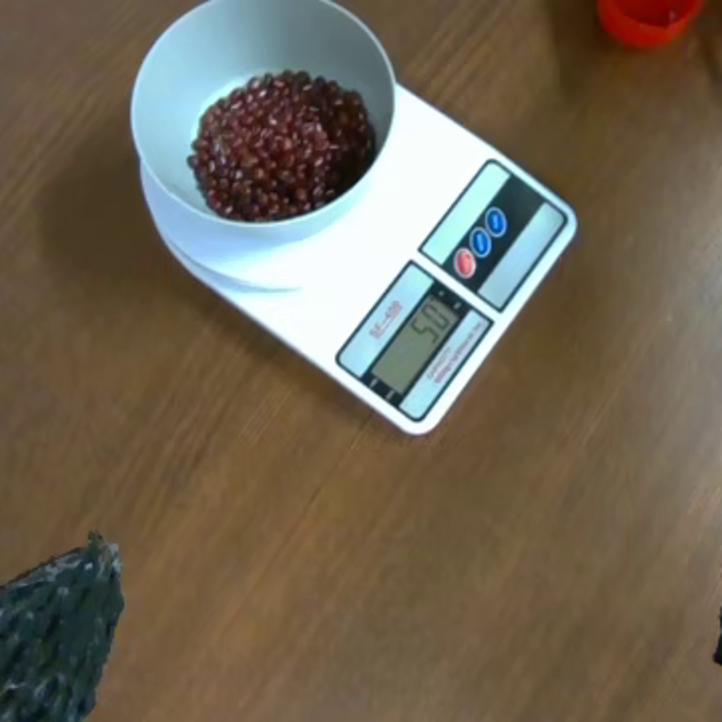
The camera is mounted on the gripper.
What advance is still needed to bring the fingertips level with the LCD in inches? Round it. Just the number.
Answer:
10
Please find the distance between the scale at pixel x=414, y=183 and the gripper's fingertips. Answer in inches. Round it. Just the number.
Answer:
11
